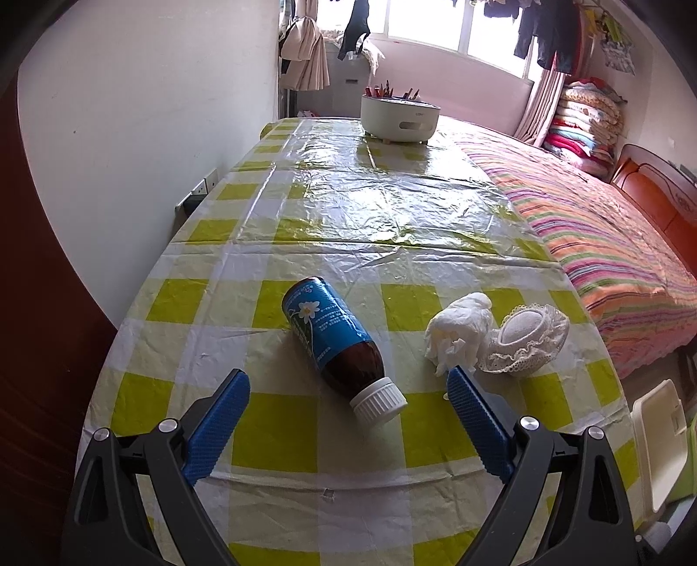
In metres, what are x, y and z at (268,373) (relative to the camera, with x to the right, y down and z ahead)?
(-0.059, 0.058, 0.186)

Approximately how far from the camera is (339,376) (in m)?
0.158

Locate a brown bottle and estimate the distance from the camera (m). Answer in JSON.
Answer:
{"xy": [338, 342], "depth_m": 0.163}

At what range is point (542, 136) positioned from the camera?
1.820 metres

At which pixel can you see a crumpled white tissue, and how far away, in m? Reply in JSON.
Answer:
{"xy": [458, 333], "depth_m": 0.181}

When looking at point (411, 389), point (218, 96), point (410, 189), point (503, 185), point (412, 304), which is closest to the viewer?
point (411, 389)

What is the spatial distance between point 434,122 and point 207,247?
65.9cm

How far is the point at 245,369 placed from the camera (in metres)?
0.186

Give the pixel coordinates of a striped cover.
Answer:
(610, 244)

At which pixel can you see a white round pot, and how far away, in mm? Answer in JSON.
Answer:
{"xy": [401, 118], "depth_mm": 551}

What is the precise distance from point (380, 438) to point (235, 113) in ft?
3.516

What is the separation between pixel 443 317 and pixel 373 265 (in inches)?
4.23

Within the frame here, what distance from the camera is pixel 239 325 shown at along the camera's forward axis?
21.2cm

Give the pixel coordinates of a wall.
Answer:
[131,131]

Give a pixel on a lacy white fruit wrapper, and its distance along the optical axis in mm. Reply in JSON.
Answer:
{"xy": [527, 338], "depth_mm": 171}

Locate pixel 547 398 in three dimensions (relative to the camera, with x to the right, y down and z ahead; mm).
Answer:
(180, 93, 179)

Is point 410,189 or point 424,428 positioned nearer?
point 424,428

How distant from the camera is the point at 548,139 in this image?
5.931 feet

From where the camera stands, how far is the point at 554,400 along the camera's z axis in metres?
0.177

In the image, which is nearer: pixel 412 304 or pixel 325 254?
pixel 412 304

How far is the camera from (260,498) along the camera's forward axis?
125 millimetres

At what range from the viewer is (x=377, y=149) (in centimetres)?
56.0

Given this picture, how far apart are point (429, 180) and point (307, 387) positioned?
1.424 ft
